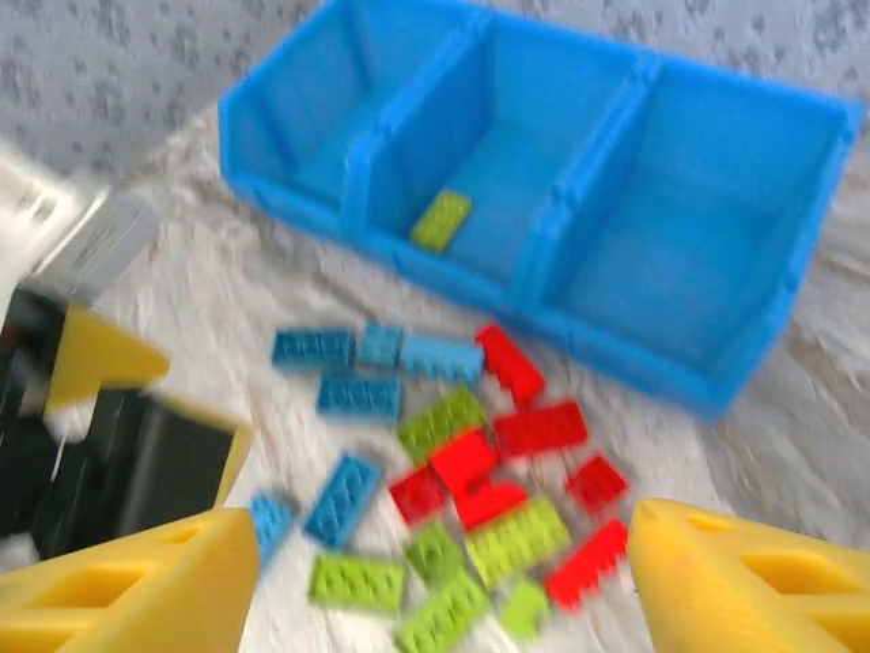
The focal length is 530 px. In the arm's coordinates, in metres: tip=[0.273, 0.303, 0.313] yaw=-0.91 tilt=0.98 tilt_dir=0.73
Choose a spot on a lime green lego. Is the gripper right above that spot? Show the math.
Lime green lego: at (530, 533)
Going straight down, the gripper lands at: (489, 607)
Gap right in the picture: about 0.030 m
Gap up in the picture: about 0.042 m
Picture right, in the arm's axes = (cos(yaw), sin(yaw)) = (cos(-0.91), sin(-0.91)) = (0.614, -0.790)
Picture up, in the arm's axes = (-sin(yaw), cos(yaw)) = (0.790, 0.614)
Move = gap right * picture right + gap up * picture up = 0.030 * (0.614, -0.790) + 0.042 * (0.790, 0.614) = (0.052, 0.002) m
New position = tip + move = (0.273, 0.303) + (0.052, 0.002) = (0.325, 0.305) m
Length of the move = sqrt(0.052^2 + 0.002^2) = 0.052 m
Lined up (within 0.02 m)? 0.052 >= 0.02, so no
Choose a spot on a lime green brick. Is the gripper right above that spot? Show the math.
Lime green brick: at (449, 211)
Going straight down, the gripper lands at: (489, 607)
Gap right in the picture: about -0.017 m
Gap up in the picture: about 0.324 m
Picture right, in the arm's axes = (cos(yaw), sin(yaw)) = (cos(-0.91), sin(-0.91)) = (0.614, -0.790)
Picture up, in the arm's axes = (-sin(yaw), cos(yaw)) = (0.790, 0.614)
Move = gap right * picture right + gap up * picture up = -0.017 * (0.614, -0.790) + 0.324 * (0.790, 0.614) = (0.246, 0.212) m
New position = tip + move = (0.273, 0.303) + (0.246, 0.212) = (0.519, 0.515) m
Length of the move = sqrt(0.246^2 + 0.212^2) = 0.325 m
Lined up (within 0.02 m)? 0.325 >= 0.02, so no
